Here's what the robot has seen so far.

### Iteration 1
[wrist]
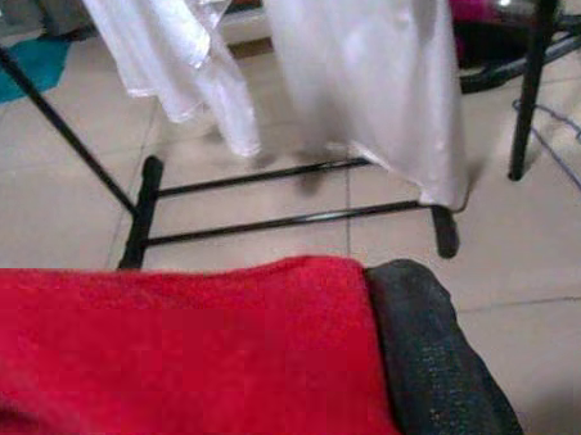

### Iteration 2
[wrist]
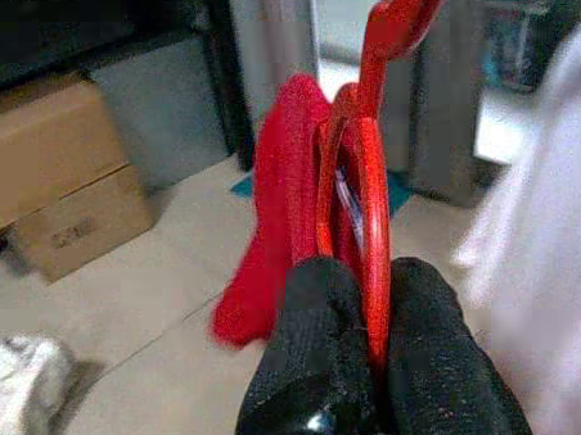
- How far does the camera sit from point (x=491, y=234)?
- 0.377 m
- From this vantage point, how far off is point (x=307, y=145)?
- 0.152 m
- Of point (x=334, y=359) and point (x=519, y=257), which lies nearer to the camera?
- Point (x=334, y=359)
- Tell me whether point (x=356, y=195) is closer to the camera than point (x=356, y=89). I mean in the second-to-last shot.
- Nope
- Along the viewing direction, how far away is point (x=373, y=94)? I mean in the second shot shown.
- 0.084 m
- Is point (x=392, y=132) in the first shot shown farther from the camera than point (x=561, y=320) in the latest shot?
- Yep
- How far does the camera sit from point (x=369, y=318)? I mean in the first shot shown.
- 0.069 m
